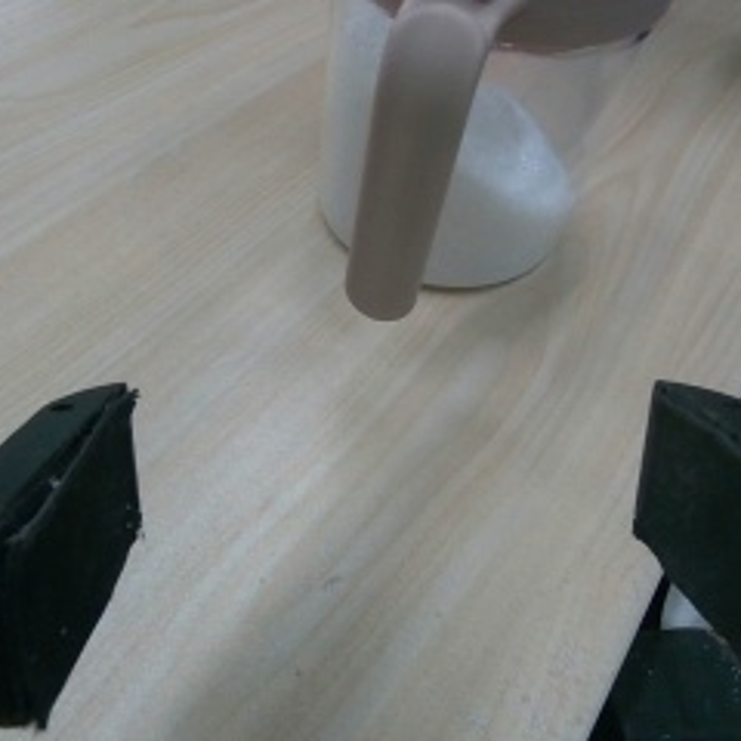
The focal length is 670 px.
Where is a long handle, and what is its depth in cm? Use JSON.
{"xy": [409, 159], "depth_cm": 13.2}
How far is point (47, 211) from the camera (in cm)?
20.8
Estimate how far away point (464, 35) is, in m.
0.117
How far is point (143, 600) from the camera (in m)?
0.143
